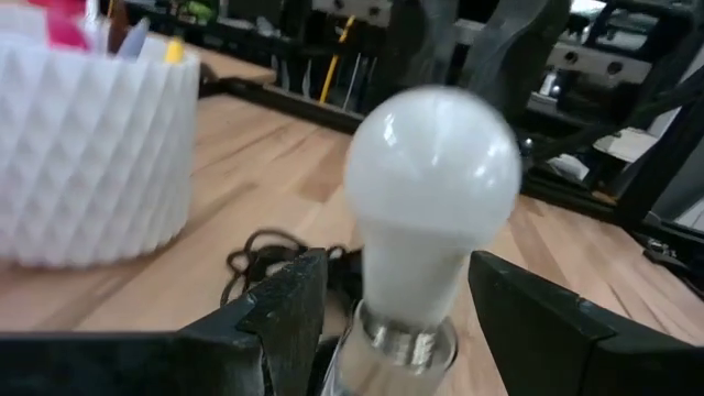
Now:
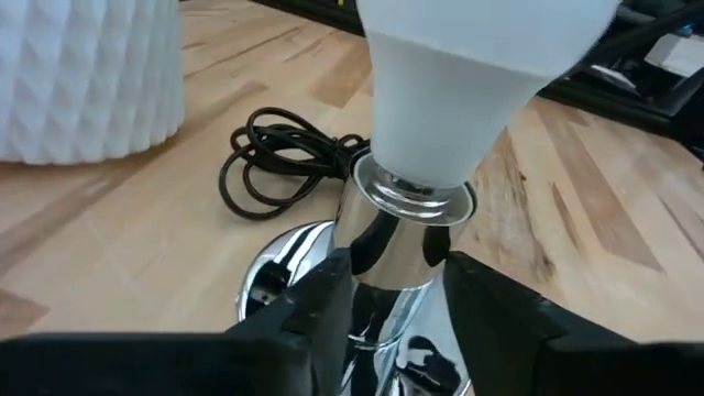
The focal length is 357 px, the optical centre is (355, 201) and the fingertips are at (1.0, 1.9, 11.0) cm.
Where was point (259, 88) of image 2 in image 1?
[250, 187]
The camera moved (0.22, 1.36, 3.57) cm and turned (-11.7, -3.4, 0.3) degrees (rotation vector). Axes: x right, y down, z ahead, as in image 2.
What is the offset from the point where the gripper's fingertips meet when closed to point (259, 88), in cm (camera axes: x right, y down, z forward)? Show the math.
In image 1: (250, 187)
Lens distortion: small
With the camera's turn undone = (250, 187) rotated by (11.7, 3.4, -0.3) degrees = (270, 114)
Disparity in y = 114 − 88 = 26 px
Pixels from centre = 114 − 201 = -87 px
Depth = (focal length × move down − pixels from centre × move ahead) / disparity = (357 × 1.36 − (-87) × 3.57) / 26 = (485.52 − (-310.59)) / 26 = 796.11 / 26 = 30.6 cm
Right of the camera = (x − centre x) × depth / focal length = (259 − 355) × 30.6 / 357 = -8.2 cm
Down from the camera = (y − centre y) × depth / focal length = (88 − 201) × 30.6 / 357 = -9.7 cm
Offset = (right, down, depth) − fingertips = (-8.2, -9.7, 30.6) − (1.0, 1.9, 11.0) = (-9.2, -11.6, 19.6) cm
Is that point where the fingertips would close? no
